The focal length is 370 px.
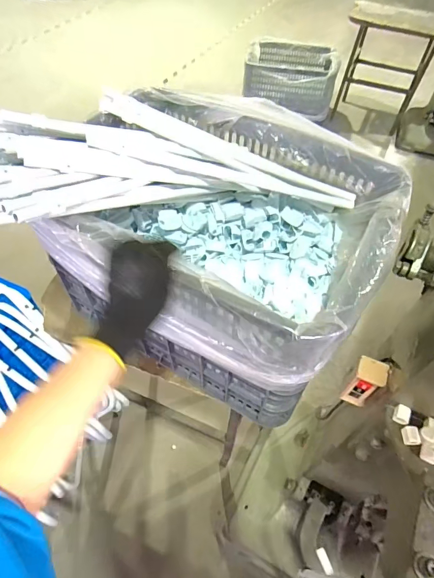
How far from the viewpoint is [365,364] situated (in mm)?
642

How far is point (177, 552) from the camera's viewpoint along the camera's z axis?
120.2cm

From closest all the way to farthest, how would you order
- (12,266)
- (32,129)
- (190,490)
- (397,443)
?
(397,443) < (32,129) < (190,490) < (12,266)

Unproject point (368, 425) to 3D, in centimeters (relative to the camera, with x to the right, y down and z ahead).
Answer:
(27.3, 24.7, 66.5)

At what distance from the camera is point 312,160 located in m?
0.75

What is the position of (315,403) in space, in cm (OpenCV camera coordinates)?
(40.2, 46.6, 150.9)

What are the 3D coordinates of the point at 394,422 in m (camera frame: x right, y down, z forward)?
(0.277, 0.209, 0.576)

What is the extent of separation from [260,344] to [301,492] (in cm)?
84.5

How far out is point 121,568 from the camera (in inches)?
45.09

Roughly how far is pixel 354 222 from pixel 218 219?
269mm

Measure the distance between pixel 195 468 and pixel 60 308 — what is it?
0.82 metres

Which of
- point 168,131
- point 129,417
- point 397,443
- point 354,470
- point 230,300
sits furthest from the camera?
point 129,417

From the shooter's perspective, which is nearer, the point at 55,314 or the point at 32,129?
the point at 32,129

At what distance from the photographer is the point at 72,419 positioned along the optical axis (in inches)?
13.98

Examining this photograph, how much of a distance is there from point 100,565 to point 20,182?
3.852 feet

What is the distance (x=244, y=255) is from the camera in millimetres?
754

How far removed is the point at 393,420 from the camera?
578 millimetres

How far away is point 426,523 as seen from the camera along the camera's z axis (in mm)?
459

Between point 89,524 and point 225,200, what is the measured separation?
1152 mm

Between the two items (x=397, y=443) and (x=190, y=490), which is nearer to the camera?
(x=397, y=443)

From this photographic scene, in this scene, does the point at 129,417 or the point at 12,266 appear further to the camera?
the point at 12,266

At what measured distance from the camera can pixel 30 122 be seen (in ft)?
2.15

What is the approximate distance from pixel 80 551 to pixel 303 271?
1141 millimetres
